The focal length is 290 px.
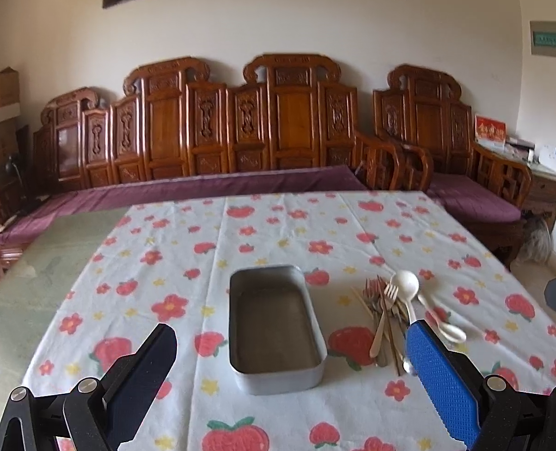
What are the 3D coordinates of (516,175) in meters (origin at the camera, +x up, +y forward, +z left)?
(0.303, 1.120, -1.279)

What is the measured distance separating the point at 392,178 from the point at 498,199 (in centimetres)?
70.2

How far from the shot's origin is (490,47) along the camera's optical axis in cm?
126.1

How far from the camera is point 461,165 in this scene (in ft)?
4.906

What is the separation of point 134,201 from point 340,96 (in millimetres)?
1178

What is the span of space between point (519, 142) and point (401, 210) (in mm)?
1496

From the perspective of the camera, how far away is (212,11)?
3.999 ft

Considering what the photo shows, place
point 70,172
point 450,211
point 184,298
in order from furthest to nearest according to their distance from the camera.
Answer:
point 70,172 > point 450,211 > point 184,298

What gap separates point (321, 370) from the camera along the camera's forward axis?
12.27 inches

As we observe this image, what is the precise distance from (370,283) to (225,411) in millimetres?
347

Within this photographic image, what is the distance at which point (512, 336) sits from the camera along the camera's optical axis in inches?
13.73

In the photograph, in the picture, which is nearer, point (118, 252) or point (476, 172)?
point (118, 252)

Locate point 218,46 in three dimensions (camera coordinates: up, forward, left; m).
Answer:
(0.983, 1.313, 0.334)

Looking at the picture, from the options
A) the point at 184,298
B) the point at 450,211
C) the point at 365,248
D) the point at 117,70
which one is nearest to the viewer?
the point at 184,298

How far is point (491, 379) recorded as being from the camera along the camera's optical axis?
5.9 centimetres

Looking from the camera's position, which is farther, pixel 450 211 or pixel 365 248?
pixel 450 211

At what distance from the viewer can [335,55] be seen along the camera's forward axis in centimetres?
135.7

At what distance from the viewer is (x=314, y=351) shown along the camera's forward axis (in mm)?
383

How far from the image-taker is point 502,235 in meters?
1.056

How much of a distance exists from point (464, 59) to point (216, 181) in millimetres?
1741

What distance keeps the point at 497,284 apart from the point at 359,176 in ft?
3.178

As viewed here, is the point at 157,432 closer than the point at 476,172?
Yes

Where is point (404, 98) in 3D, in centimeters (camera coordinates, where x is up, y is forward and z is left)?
(75.1, 141.1, -71.5)
